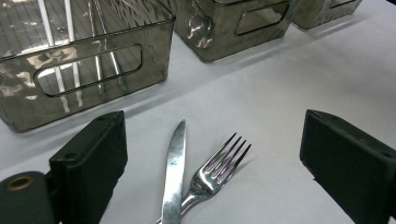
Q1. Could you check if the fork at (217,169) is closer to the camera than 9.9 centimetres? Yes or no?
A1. no

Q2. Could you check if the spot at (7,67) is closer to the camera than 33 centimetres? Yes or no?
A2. yes

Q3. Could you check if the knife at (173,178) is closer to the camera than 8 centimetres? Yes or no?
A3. no

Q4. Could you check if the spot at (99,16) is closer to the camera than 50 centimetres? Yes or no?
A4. yes

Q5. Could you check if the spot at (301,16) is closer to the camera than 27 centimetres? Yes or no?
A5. no

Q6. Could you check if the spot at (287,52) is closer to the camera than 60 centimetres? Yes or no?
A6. yes

